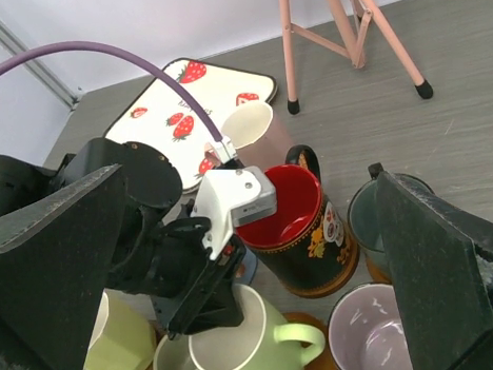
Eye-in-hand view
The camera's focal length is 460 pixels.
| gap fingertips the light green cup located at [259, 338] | 28.6 centimetres |
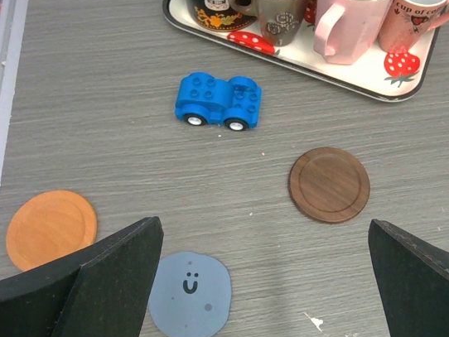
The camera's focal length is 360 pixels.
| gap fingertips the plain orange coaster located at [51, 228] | 31.3 centimetres |
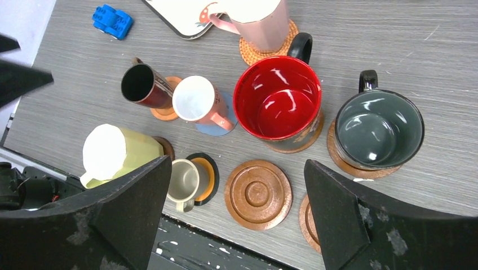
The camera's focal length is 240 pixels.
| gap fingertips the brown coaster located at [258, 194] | 25.2 centimetres |
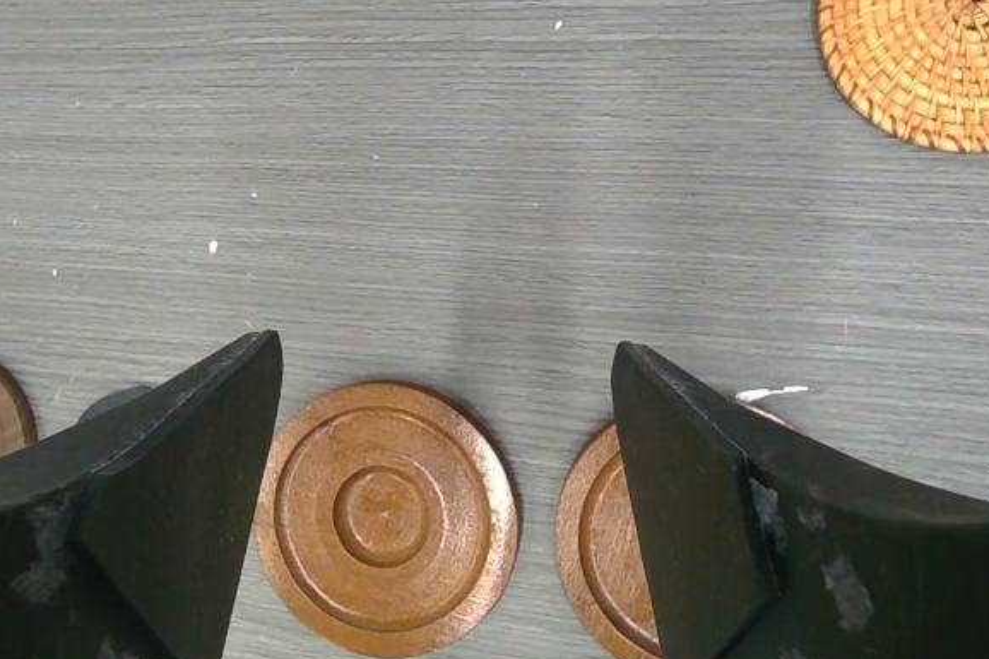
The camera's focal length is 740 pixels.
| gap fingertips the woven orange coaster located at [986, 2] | 25.1 centimetres |
